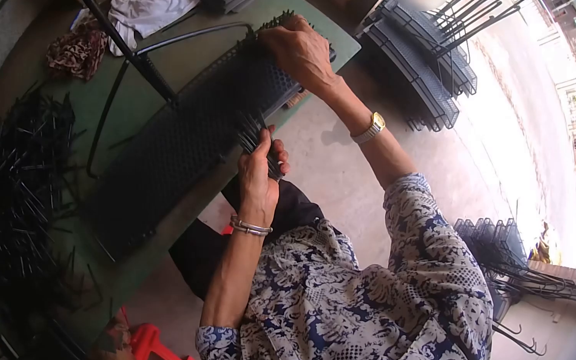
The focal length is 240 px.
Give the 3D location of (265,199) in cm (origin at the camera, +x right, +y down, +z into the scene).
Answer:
(-3.2, 2.7, 33.2)

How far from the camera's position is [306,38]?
0.982 feet

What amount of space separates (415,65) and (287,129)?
72.0 cm

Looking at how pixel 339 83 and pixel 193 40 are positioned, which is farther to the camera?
pixel 193 40

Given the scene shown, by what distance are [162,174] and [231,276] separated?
21.2cm

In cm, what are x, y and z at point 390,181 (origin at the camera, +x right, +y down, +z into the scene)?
(18.3, 0.4, 39.5)

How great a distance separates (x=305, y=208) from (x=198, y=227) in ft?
0.97

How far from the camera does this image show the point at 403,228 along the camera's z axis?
306mm

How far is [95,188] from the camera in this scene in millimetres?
348

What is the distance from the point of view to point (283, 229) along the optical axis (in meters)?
0.53

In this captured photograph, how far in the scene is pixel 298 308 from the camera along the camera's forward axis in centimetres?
29.0

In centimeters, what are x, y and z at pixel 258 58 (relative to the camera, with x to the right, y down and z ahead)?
(-5.4, -22.9, 40.3)

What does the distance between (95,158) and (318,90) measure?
16.71 inches

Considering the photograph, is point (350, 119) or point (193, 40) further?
point (193, 40)

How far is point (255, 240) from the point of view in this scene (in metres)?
0.33

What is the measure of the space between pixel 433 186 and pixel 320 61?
57.02 inches

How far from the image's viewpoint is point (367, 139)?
1.193 feet

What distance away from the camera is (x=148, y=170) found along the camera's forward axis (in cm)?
37.6

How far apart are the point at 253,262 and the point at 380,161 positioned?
0.26 m

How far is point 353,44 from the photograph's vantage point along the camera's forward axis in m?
0.52
